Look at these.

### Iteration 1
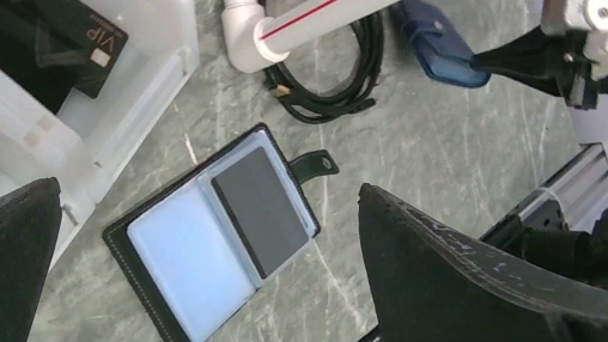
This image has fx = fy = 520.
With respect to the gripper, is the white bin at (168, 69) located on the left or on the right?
Left.
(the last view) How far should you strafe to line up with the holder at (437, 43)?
Right 7.7 in.

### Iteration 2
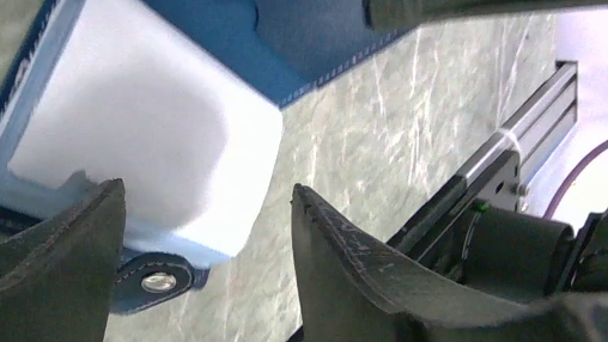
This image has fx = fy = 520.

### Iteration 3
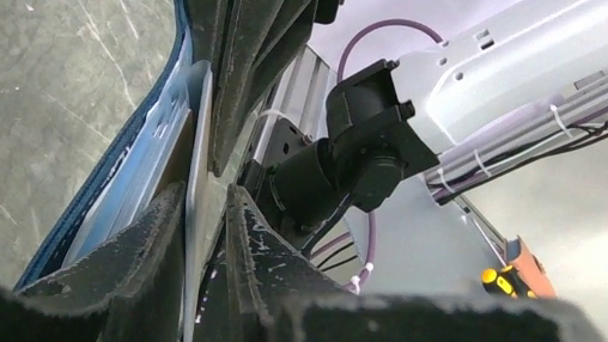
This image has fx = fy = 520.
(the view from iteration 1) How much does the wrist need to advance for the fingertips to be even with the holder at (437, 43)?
Roughly 11.2 in.
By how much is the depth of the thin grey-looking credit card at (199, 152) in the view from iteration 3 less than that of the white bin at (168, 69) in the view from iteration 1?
6.6 in.

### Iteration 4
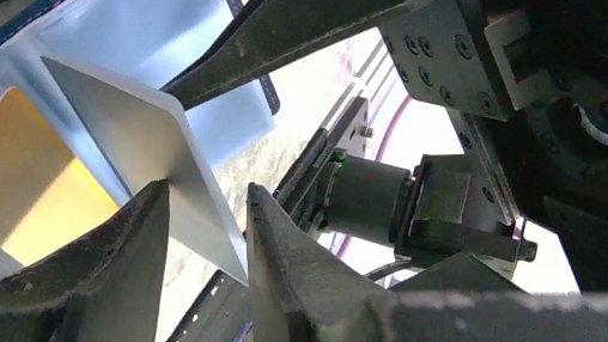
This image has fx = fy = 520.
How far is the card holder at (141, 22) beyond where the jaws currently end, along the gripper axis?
Roughly 2.1 in.

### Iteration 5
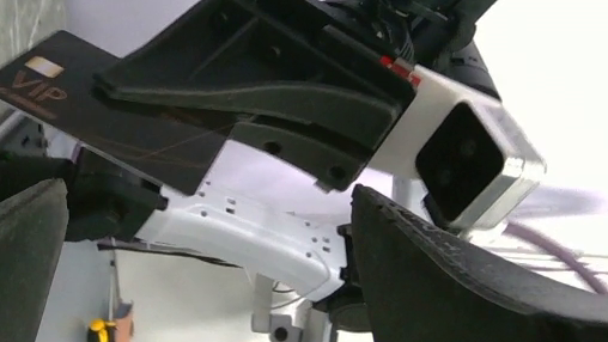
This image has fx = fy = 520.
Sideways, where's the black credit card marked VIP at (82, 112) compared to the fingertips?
Left 1.9 in.
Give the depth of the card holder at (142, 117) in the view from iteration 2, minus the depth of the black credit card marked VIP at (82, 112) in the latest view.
-1.3 in.
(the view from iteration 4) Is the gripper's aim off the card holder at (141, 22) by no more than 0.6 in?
No.
